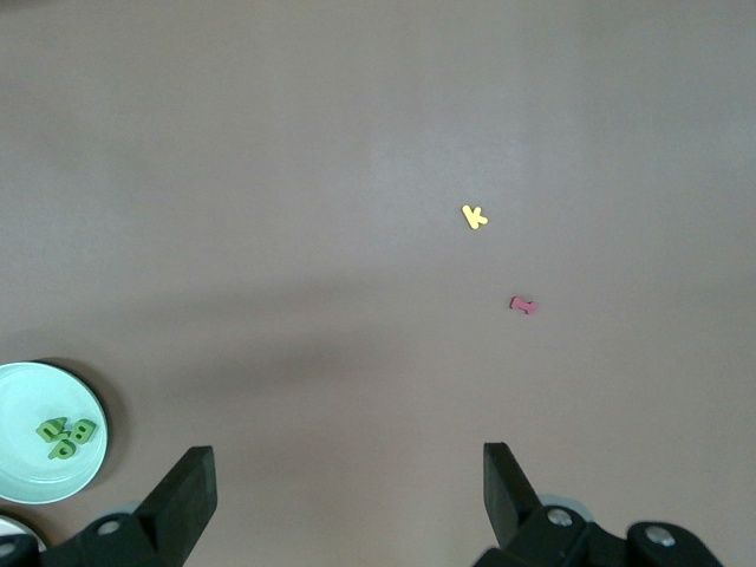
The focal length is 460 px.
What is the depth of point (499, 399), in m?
0.64
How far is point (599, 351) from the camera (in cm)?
62.9
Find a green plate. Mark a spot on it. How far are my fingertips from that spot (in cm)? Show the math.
Where the fingertips would meet: pixel (350, 451), depth ≈ 16.4 cm
Green plate: pixel (40, 392), depth ≈ 61.5 cm
Ahead = object depth - fingertip depth = 61.5 - 16.4 = 45.1 cm
Right of the fingertips ≈ -45.1 cm
Down from the fingertips ≈ 8.6 cm
Distance = √(ahead² + right² + down²) = √(45.1² + (-45.1)² + 8.6²) = 64.4 cm
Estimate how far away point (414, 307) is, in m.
0.62
